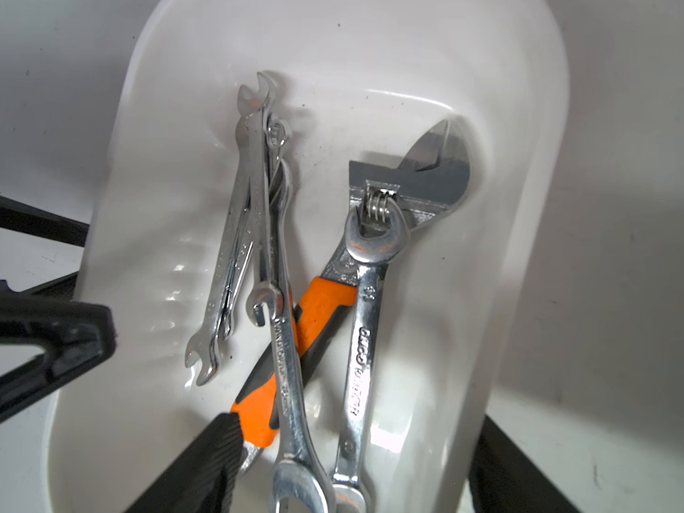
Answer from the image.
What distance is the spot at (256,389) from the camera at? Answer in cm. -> 15.6 centimeters
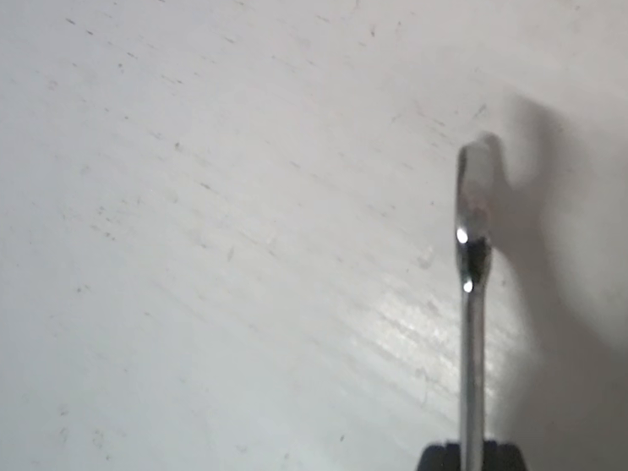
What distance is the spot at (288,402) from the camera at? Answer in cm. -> 13.2 centimeters
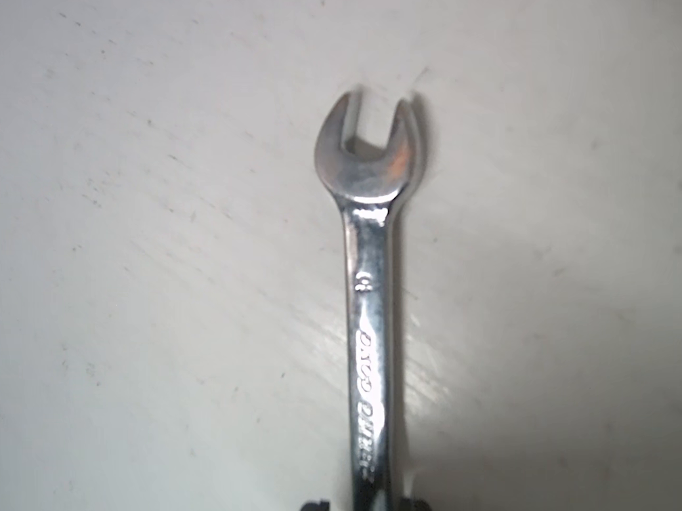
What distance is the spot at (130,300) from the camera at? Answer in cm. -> 12.5 centimeters
